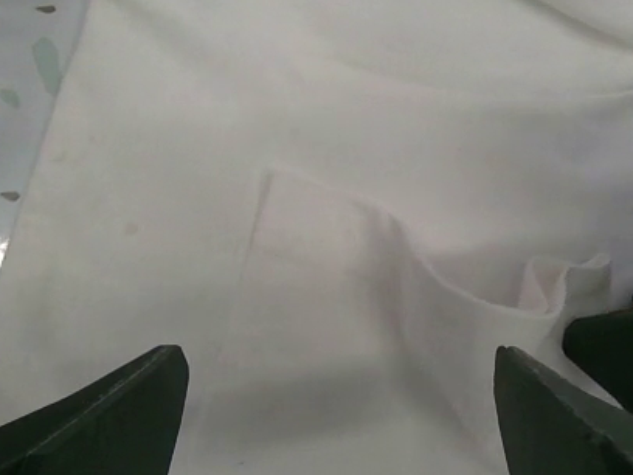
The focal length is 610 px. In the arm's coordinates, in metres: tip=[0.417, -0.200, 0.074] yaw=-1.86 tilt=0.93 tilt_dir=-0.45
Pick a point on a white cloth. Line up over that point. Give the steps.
White cloth: at (556, 98)
Where the gripper would land: (307, 344)
Gap right in the image ≈ 0.094 m
Gap up in the image ≈ 0.093 m
Image right, in the arm's axes = (cos(yaw), sin(yaw)) = (cos(-1.86), sin(-1.86)) = (-0.285, -0.958)
Image up, in the arm's axes = (-sin(yaw), cos(yaw)) = (0.958, -0.285)
Move = gap right × image right + gap up × image up = 0.094 × (-0.285, -0.958) + 0.093 × (0.958, -0.285) = (0.062, -0.117) m
New position = tip + move = (0.417, -0.200) + (0.062, -0.117) = (0.479, -0.317) m
Distance to move = √(0.062² + (-0.117)²) = 0.132 m
Lined up before moving (within 0.02 m)? 0.132 ≥ 0.02, so no
